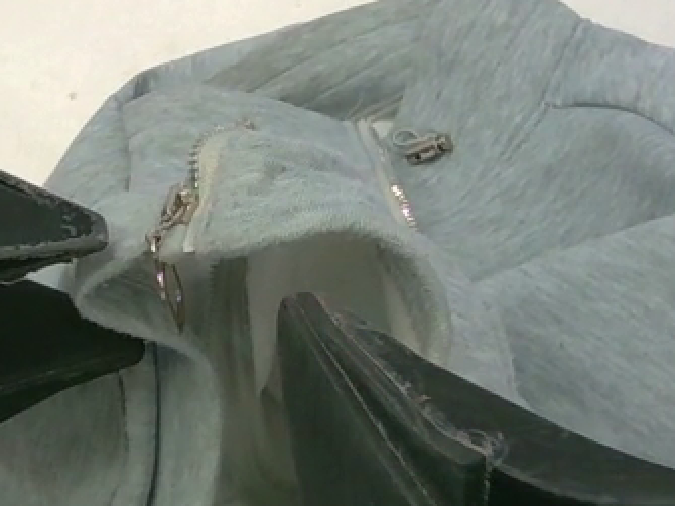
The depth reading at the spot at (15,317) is 25 cm.
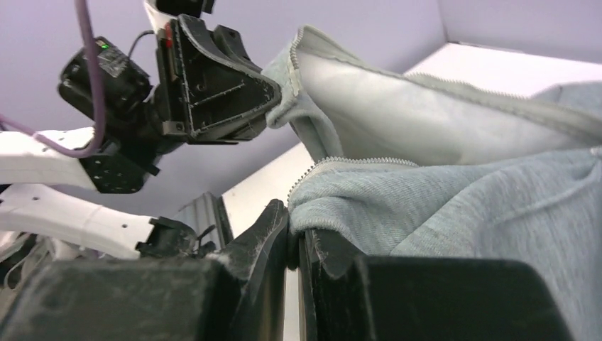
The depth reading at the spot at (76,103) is 29 cm.
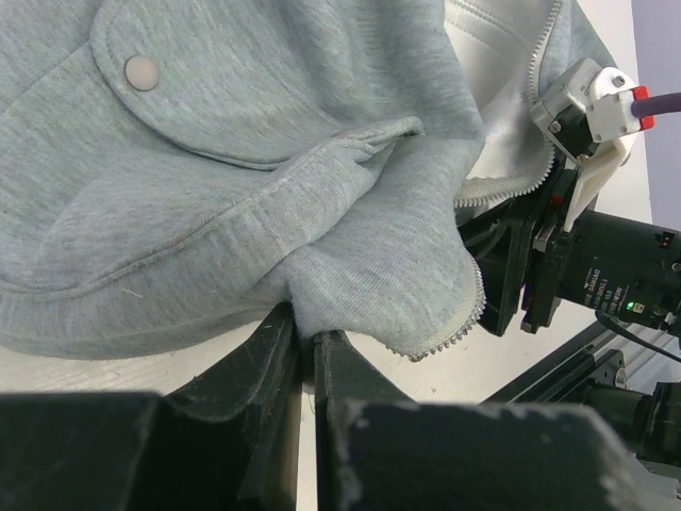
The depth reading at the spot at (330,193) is 15 cm.
